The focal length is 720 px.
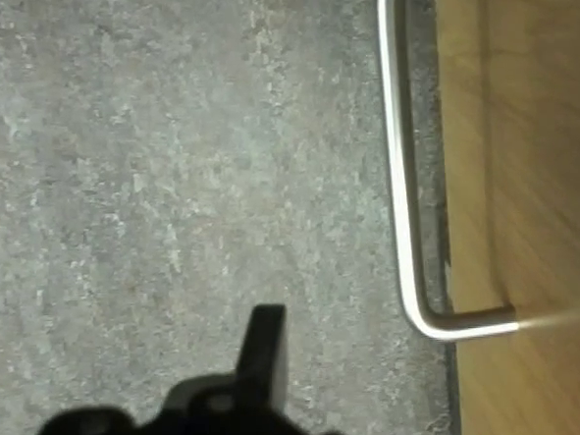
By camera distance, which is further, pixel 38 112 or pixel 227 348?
pixel 227 348

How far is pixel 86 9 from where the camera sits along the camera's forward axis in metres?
0.83

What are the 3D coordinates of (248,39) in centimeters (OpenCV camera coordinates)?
(-4.7, -20.5, 84.4)

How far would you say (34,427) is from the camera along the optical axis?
1.02 metres

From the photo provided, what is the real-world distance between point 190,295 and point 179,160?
183 millimetres

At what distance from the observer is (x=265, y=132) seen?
881 mm

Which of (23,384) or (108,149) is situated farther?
(23,384)

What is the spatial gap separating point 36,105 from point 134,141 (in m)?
0.12

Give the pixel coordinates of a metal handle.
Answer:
(397, 147)

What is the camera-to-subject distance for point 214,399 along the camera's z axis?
116mm

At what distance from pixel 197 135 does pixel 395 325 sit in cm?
37.0

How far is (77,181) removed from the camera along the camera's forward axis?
89.6 cm

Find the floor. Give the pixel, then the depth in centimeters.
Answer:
(147, 177), 89.6 centimeters

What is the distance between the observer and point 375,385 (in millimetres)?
1016

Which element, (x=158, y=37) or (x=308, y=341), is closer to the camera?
(x=158, y=37)

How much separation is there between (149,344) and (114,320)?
0.186 ft

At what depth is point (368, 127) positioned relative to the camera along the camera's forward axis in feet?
2.90

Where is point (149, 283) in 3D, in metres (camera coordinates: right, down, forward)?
(-0.181, 0.086, 0.946)

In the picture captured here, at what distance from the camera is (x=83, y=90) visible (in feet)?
2.82
